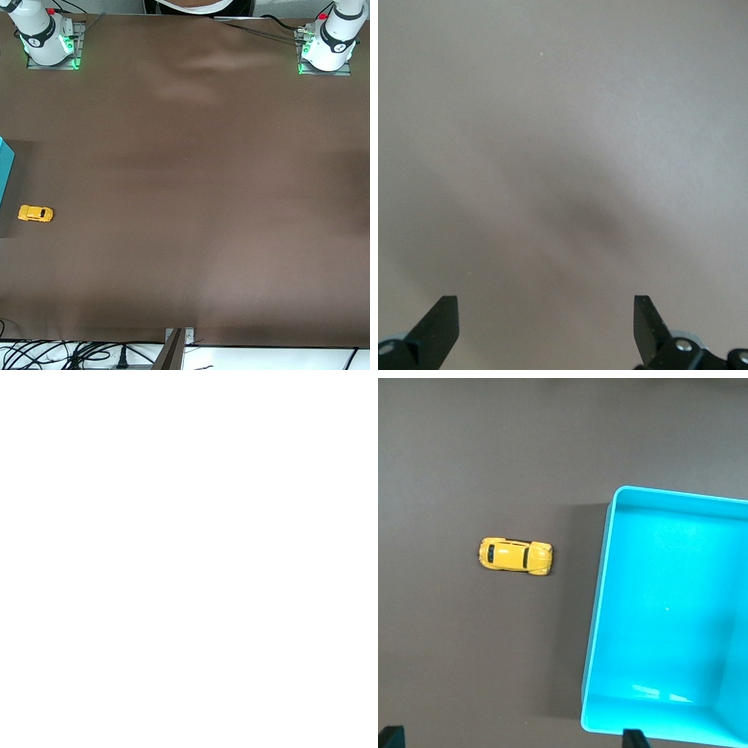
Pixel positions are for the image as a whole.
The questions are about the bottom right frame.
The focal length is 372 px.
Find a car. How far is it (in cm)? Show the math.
Location: (515, 555)
Edge pixels: (478, 550), (552, 560)
Size in the image = √((552 - 478)² + (560 - 550)²) = 75 px
Physical size ≈ 10.9 cm
Depth = focal length · physical size / size in the image = 372 · 10.9 / 75 = 54.1 cm
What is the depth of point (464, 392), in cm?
52.4
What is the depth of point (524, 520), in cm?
55.3
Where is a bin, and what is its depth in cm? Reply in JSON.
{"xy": [596, 619], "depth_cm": 48.6}
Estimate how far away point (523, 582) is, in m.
0.569
